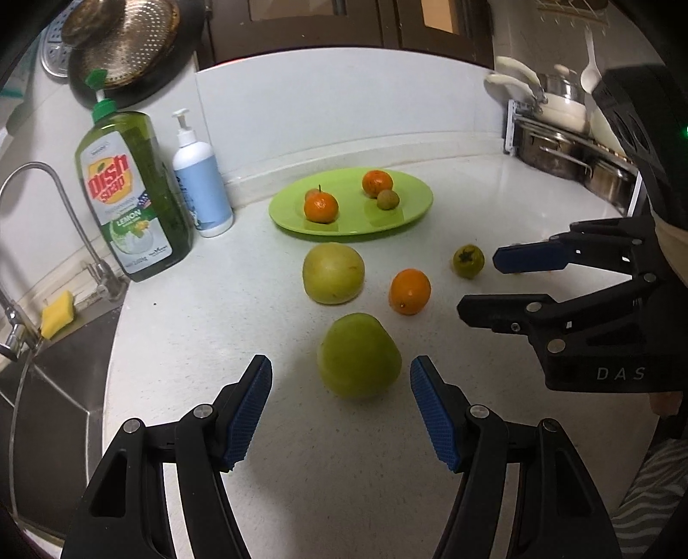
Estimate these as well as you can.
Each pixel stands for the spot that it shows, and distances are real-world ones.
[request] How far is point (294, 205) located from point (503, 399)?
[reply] About 33 cm apart.
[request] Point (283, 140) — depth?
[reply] Maybe 38 cm.
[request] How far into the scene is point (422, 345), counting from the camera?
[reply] Close to 18 cm.
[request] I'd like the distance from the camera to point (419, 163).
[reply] That's 49 cm.
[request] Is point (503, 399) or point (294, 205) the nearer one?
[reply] The nearer one is point (503, 399).
